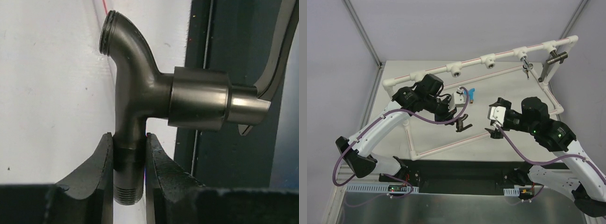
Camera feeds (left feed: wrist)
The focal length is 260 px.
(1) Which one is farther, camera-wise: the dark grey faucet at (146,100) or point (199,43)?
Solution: point (199,43)
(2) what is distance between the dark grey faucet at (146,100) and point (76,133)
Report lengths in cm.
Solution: about 28.1 cm
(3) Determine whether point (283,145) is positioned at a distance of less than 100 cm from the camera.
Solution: yep
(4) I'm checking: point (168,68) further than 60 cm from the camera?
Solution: nope
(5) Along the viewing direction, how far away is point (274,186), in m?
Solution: about 0.429 m
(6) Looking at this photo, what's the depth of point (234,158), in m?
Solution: about 0.412 m
